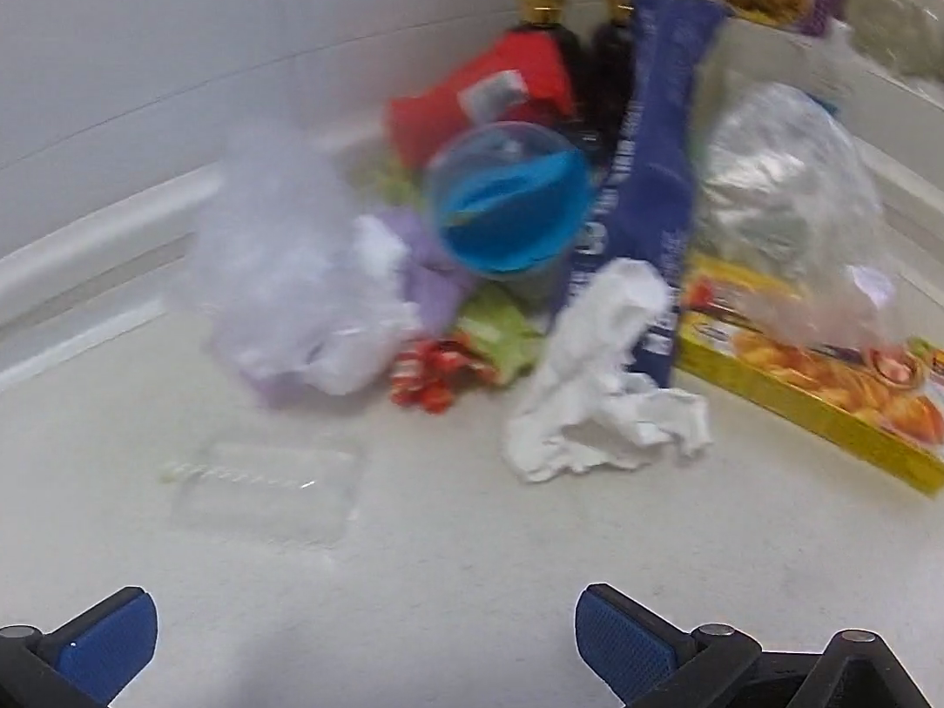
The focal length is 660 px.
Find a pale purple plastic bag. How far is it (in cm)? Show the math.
Position in the image: (297, 279)
Opposite edges: (215, 191), (376, 376)
Size in pixels = sqrt((376 - 215)^2 + (376 - 191)^2) = 245 px
Real size: about 9.8 cm
Distance = focal length * real size / size in pixels = 660 * 9.8 / 245 = 26.4 cm
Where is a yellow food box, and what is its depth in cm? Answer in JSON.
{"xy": [819, 374], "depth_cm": 23.0}
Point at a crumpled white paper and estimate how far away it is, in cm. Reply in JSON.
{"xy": [605, 374], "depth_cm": 22.2}
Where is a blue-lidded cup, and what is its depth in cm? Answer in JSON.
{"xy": [509, 198], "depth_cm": 24.8}
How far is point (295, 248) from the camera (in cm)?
23.9
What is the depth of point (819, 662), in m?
0.072
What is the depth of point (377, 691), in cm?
19.6
